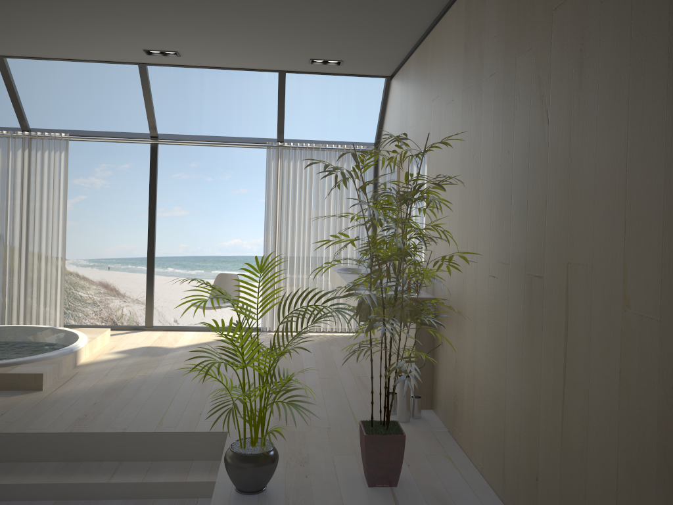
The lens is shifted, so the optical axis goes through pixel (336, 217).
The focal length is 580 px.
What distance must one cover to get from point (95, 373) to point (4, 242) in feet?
7.81

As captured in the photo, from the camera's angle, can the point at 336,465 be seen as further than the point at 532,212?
Yes

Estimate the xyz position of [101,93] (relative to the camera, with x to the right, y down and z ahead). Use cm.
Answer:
(-626, -330, 1551)

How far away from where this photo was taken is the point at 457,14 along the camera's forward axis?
3707 millimetres

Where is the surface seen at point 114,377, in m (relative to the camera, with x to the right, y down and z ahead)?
(-1.73, 1.25, 4.55)

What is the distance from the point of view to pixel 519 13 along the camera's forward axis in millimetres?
2709

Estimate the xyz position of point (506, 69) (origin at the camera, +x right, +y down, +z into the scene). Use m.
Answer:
(0.83, -0.73, 2.85)

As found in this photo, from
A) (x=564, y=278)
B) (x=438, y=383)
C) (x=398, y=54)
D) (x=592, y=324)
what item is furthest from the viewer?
(x=398, y=54)

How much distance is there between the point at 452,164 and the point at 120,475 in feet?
8.79

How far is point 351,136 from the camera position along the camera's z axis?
1660 centimetres

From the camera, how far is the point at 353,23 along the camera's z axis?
4333 mm

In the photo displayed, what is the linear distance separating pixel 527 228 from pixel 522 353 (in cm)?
55

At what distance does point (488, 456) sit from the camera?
2.93 m

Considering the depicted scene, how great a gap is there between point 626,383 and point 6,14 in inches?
186

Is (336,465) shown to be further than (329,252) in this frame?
No

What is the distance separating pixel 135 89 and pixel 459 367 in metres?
14.6

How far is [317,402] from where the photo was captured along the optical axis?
4.09m

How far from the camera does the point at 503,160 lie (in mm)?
2848

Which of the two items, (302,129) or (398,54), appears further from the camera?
(302,129)

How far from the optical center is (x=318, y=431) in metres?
3.55

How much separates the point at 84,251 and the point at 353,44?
41.7ft

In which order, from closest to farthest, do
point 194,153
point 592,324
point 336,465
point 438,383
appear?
point 592,324
point 336,465
point 438,383
point 194,153

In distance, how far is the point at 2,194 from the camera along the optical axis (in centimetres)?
610
